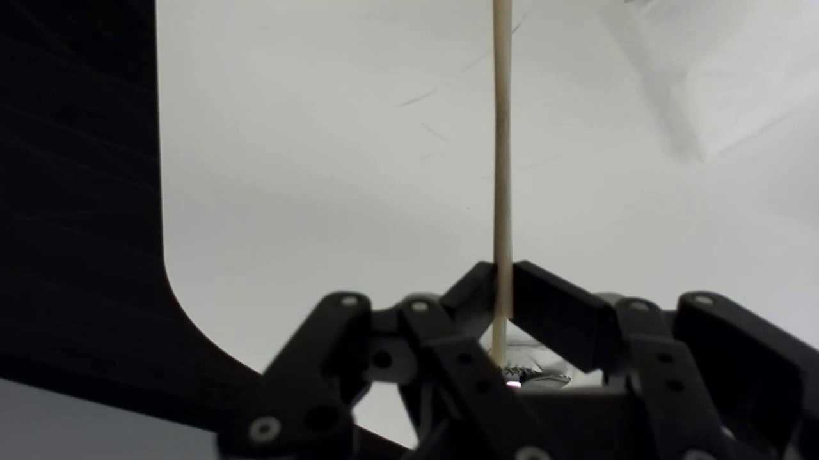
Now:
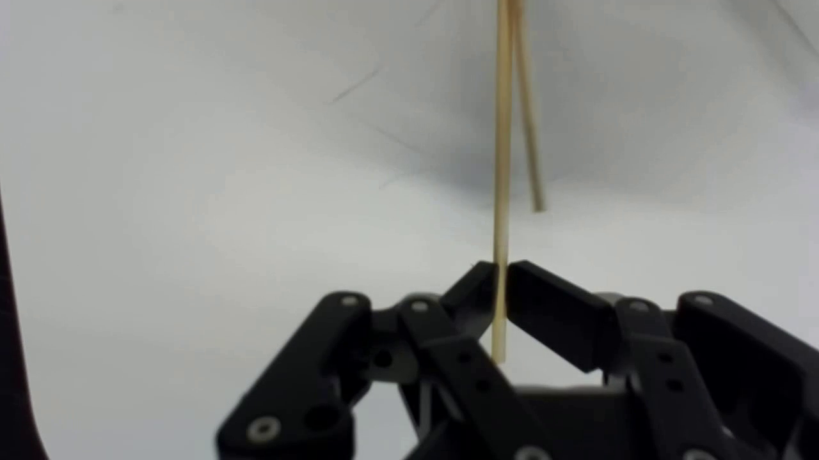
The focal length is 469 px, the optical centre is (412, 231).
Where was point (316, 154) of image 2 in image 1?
[377, 134]
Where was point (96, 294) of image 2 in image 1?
[215, 196]
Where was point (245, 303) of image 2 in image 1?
[316, 213]
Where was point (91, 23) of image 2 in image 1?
[238, 34]
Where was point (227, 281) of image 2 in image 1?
[306, 199]
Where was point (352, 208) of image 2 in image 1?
[395, 167]
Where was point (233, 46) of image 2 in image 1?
[334, 64]
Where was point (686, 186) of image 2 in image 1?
[594, 181]
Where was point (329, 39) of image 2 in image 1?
[397, 69]
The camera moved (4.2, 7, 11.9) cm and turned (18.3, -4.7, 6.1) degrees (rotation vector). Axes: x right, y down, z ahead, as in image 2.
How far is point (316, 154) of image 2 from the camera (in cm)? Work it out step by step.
In image 1: (377, 134)
Lens distortion: small
Corrected for the turn = (377, 134) rotated by (-18.3, 4.7, -6.1) degrees = (414, 287)
Shift in y = 287 - 154 = 133 px
Pixels from centre = 287 - 231 = 56 px
Depth = (focal length * move down - pixels from centre * move ahead) / shift = (469 * 7 - 56 * 11.9) / 133 = (3283 - 666.4) / 133 = 2616.6 / 133 = 19.7 cm
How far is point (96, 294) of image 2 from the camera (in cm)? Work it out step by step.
In image 1: (215, 196)
Lens distortion: small
Corrected for the turn = (215, 196) rotated by (-18.3, 4.7, -6.1) degrees = (259, 366)
Shift in x = 259 - 96 = 163 px
Pixels from centre = 259 - 412 = -153 px
Depth = (focal length * move right - pixels from centre * move ahead) / shift = (469 * 4.2 - (-153) * 11.9) / 163 = (1969.8 - (-1820.7)) / 163 = 3790.5 / 163 = 23.3 cm
